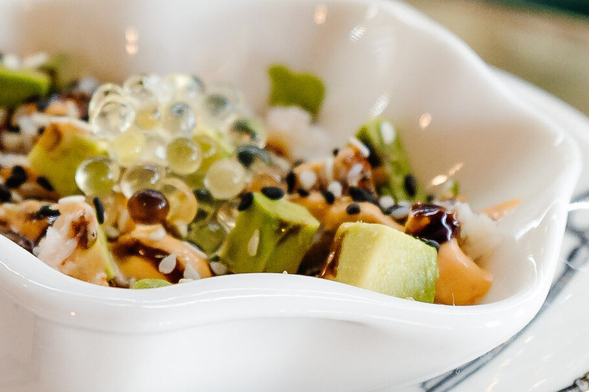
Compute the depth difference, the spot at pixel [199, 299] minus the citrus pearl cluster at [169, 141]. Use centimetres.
approximately -8.0 centimetres
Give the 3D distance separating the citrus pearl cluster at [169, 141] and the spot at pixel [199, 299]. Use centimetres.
approximately 8.5 centimetres
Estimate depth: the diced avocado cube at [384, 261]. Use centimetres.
approximately 28.9 centimetres
